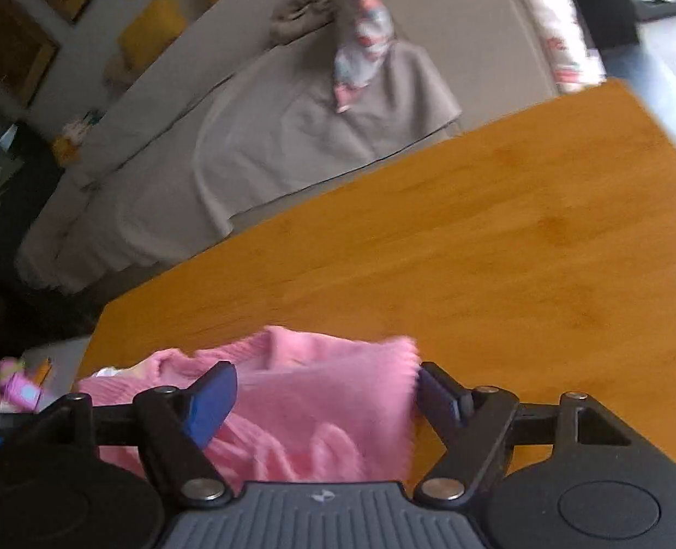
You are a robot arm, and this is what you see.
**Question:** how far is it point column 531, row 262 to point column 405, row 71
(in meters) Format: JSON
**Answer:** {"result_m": 0.60}

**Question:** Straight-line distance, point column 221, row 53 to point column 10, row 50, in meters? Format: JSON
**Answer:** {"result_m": 1.65}

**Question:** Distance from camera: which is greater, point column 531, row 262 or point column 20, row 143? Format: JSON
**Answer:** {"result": "point column 20, row 143"}

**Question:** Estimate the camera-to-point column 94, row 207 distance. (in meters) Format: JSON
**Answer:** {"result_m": 1.69}

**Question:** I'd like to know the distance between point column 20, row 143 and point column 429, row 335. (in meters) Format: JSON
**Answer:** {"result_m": 3.10}

